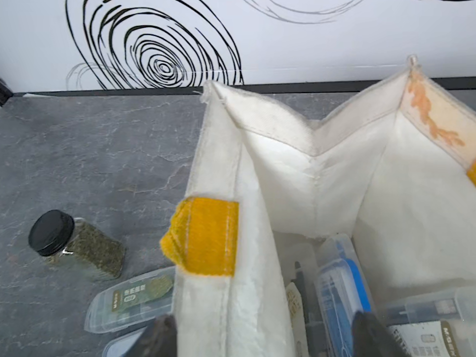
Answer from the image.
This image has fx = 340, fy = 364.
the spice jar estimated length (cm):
10.9
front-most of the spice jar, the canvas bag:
canvas bag
